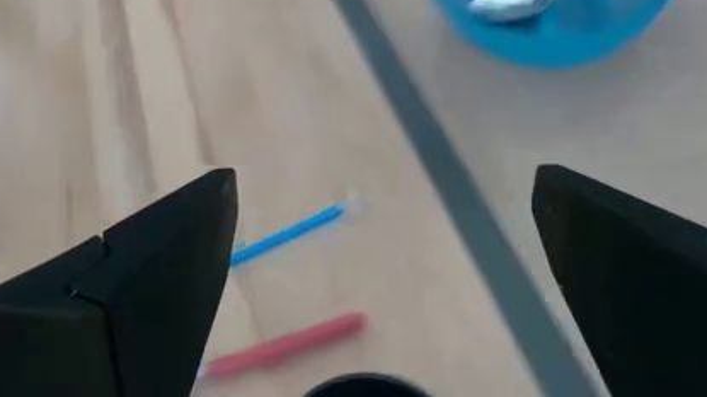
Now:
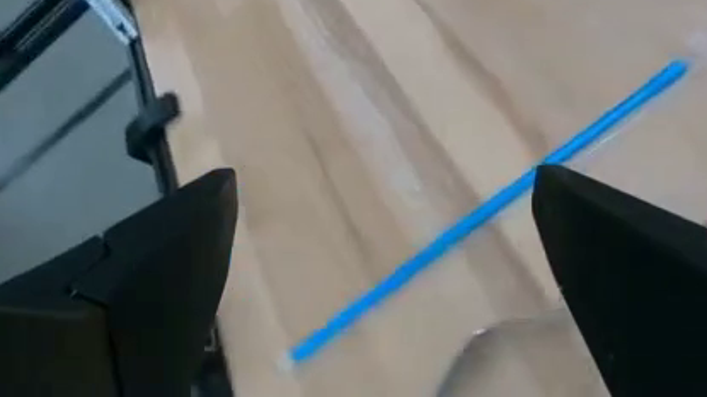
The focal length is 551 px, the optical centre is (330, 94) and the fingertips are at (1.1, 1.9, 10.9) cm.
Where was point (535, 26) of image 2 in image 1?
[264, 147]
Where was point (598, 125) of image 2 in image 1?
[274, 238]
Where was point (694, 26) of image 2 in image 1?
[356, 183]
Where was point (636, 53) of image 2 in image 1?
[316, 191]
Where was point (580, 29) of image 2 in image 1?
[290, 160]
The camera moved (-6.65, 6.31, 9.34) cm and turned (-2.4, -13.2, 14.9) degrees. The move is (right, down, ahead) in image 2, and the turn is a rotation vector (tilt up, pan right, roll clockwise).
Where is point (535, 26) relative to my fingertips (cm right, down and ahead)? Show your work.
Match in image 1: (264, 147)
Lens distortion: small
Corrected for the turn = (264, 147) rotated by (2.4, 13.2, -14.9) degrees = (403, 123)
Shift in x = 403 − 535 = -132 px
Pixels from centre = 403 − 330 = 73 px
Depth = (focal length × move right − pixels from centre × move ahead) ÷ shift = (551 × (-6.65) − 73 × 9.34) ÷ (-132) = (-3664.15 − 681.82) ÷ (-132) = -4345.97 ÷ (-132) = 32.9 cm
Right of the camera = (x − centre x) × depth ÷ focal length = (535 − 330) × 32.9 ÷ 551 = 12.2 cm
Down from the camera = (y − centre y) × depth ÷ focal length = (26 − 94) × 32.9 ÷ 551 = -4.1 cm
From the fingertips = (right, down, depth) − fingertips = (12.2, -4.1, 32.9) − (1.1, 1.9, 10.9) = (11.1, -6.0, 22.0) cm
Between the fingers? no
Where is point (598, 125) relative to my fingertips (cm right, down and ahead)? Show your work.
Match in image 1: (274, 238)
Lens distortion: small
Corrected for the turn = (274, 238) rotated by (2.4, 13.2, -14.9) degrees = (436, 208)
Shift in x = 436 − 598 = -162 px
Pixels from centre = 436 − 330 = 106 px
Depth = (focal length × move right − pixels from centre × move ahead) ÷ shift = (551 × (-6.65) − 106 × 9.34) ÷ (-162) = (-3664.15 − 990.04) ÷ (-162) = -4654.19 ÷ (-162) = 28.7 cm
Right of the camera = (x − centre x) × depth ÷ focal length = (598 − 330) × 28.7 ÷ 551 = 14.0 cm
Down from the camera = (y − centre y) × depth ÷ focal length = (125 − 94) × 28.7 ÷ 551 = 1.6 cm
From the fingertips = (right, down, depth) − fingertips = (14.0, 1.6, 28.7) − (1.1, 1.9, 10.9) = (12.9, -0.3, 17.8) cm
Between the fingers? no
